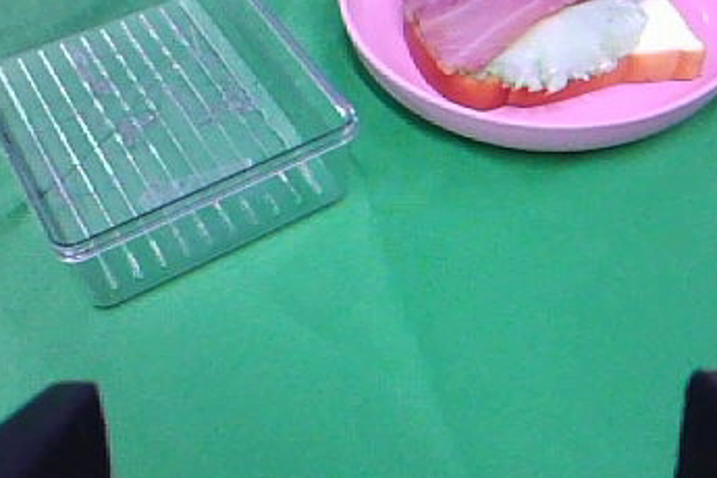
For alignment with the container at [169, 125], is a left correction of the hand required?
yep
Would a 30 in advance of the TCP along its approach vector fall short of the thin pinkish-red bacon strip at [468, 7]?
nope
Sideways adjustment for the thin pinkish-red bacon strip at [468, 7]? Answer in inches. Answer in a sentence.
It's 1.8 in right.
What is the forward (approach-axis) distance from the jaw tips to the container at [169, 125]? Answer in inches. Tell me briefly.
Estimated 14.7 in.
